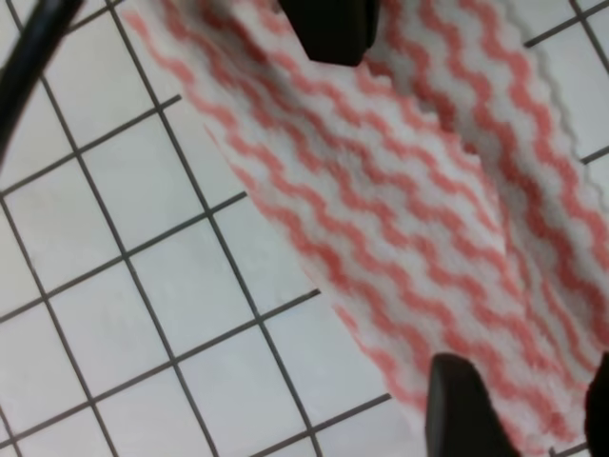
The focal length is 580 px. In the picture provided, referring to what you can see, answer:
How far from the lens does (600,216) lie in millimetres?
215

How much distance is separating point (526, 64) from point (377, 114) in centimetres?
5.7

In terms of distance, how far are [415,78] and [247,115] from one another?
6.5cm

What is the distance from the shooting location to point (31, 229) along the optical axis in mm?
253

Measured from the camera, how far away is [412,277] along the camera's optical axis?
0.735 feet

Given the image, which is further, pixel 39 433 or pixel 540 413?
pixel 39 433

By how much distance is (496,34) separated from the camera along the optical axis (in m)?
0.217

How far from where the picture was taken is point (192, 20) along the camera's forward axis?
0.742 ft

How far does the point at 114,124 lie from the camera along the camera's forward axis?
0.802 feet

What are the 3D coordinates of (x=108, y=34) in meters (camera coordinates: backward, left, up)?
(-0.243, 0.078, 0.088)

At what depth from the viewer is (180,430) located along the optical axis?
0.798 feet

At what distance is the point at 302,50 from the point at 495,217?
0.098 m

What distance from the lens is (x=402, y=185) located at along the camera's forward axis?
0.728 ft

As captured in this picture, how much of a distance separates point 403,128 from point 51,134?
14.8cm

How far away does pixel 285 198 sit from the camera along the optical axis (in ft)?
0.755

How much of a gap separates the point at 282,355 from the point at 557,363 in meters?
0.105

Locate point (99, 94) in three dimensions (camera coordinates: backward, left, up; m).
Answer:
(-0.245, 0.082, 0.063)

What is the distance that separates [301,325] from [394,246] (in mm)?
49

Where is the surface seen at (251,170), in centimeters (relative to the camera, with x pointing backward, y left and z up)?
(-22.8, 1.7, 2.9)
